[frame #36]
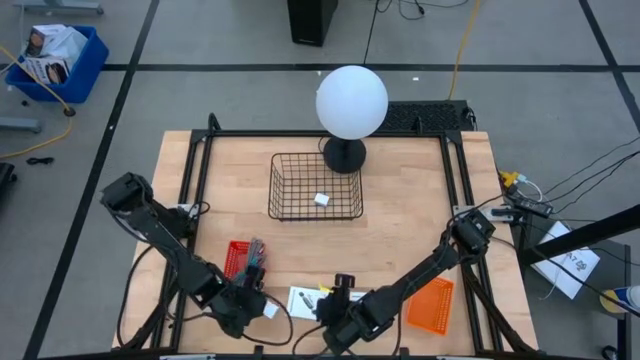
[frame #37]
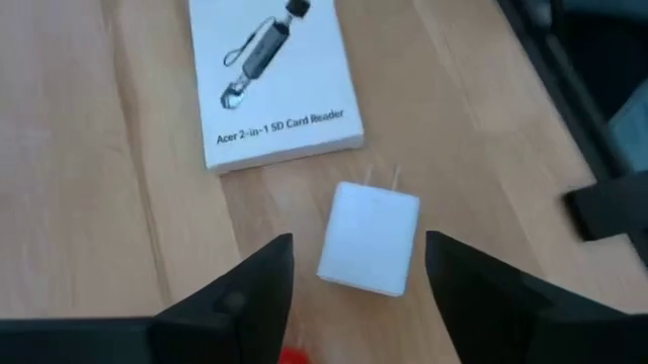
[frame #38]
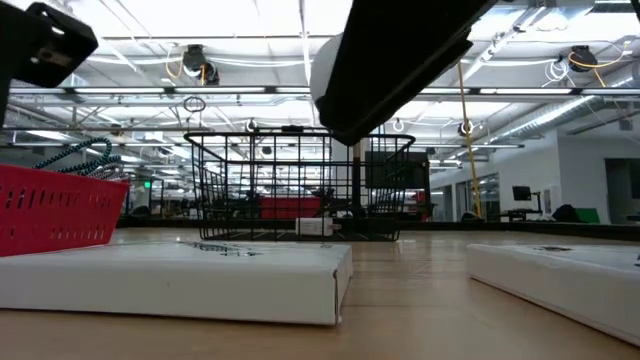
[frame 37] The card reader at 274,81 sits 104 millimetres from the gripper's fingertips.
